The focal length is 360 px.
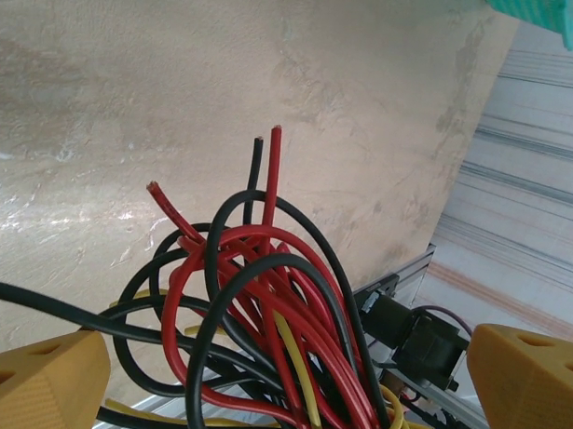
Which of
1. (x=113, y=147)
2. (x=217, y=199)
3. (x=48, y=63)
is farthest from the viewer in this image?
(x=217, y=199)

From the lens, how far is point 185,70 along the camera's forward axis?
0.179 m

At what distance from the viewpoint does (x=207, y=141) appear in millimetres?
207

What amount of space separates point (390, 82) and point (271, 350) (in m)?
0.307

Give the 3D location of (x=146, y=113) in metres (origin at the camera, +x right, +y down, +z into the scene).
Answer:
(-0.067, -0.049, 0.172)

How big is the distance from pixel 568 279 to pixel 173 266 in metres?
0.724

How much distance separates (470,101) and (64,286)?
0.590m

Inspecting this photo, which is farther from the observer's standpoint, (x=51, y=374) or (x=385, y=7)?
(x=385, y=7)

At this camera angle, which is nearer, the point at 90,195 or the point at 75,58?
the point at 75,58

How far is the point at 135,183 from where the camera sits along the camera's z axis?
0.599 ft

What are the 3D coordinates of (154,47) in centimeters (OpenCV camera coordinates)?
(-6.0, -7.6, 16.2)

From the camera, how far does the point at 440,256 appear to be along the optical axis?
78.4 centimetres

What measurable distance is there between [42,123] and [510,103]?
764mm

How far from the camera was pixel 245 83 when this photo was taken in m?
0.211

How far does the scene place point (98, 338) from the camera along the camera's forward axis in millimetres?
91

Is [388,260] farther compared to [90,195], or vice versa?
[388,260]

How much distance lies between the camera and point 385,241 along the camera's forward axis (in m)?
0.519

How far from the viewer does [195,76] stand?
18.4 centimetres

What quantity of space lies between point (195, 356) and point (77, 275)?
12.9cm

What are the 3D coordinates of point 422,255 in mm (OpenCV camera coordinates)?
(271, 81, 726)

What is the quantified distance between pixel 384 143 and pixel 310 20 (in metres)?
0.187

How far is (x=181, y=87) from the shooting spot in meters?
0.180

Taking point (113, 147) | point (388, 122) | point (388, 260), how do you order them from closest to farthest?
point (113, 147), point (388, 122), point (388, 260)
